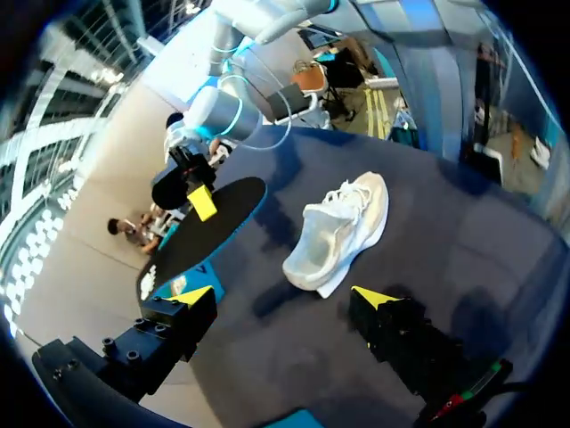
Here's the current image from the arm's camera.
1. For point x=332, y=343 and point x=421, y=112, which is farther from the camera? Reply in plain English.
Between point x=332, y=343 and point x=421, y=112, the object deeper in the scene is point x=421, y=112.
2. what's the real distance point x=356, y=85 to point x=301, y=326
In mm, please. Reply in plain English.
The distance separating point x=356, y=85 and point x=301, y=326 is roughly 2764 mm.
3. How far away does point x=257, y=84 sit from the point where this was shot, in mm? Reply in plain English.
The estimated depth of point x=257, y=84 from the camera is 1751 mm.
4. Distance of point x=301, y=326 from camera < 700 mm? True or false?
True
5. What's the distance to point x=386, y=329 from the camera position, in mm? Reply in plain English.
From where the picture was taken, point x=386, y=329 is about 62 mm away.
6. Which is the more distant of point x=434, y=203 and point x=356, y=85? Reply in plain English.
Seen from the camera, of point x=434, y=203 and point x=356, y=85 the further one is point x=356, y=85.
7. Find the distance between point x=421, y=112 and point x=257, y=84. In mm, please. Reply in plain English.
The distance separating point x=421, y=112 and point x=257, y=84 is roughly 1869 mm.
